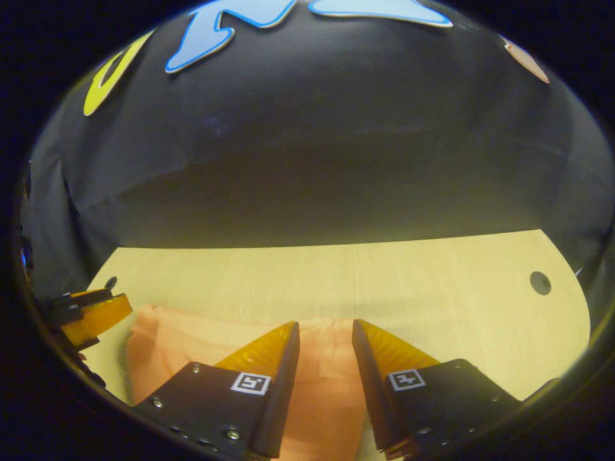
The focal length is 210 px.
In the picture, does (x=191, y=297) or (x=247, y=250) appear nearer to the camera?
(x=191, y=297)

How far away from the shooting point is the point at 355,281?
28.7cm

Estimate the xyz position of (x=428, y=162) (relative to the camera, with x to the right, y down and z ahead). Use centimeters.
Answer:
(16.4, -10.8, 23.4)

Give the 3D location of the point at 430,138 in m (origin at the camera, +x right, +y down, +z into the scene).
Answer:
(0.157, -0.139, 0.209)

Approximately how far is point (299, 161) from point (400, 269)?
23.4cm

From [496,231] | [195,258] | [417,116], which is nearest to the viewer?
[417,116]

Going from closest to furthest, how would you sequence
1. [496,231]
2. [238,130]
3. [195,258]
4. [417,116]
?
[417,116]
[238,130]
[496,231]
[195,258]

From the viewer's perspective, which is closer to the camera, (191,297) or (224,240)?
(191,297)

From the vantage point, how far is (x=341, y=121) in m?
0.218

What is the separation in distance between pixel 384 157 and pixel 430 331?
0.260m

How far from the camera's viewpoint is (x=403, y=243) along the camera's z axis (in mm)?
334

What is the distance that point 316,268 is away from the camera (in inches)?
12.81

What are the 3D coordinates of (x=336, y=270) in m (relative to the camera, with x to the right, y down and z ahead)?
(0.044, 0.071, 0.315)

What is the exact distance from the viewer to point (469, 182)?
0.238 m

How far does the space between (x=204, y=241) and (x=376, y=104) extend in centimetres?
43.3

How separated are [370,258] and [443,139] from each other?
23.8cm

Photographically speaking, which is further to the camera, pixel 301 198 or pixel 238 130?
pixel 301 198

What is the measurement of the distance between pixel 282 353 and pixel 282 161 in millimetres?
255

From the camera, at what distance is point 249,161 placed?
0.899 ft

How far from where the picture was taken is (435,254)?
29.5 centimetres

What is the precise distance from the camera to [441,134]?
0.656 feet

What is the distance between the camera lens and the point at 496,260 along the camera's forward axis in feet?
0.790

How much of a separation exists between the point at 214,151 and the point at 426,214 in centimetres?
35.1
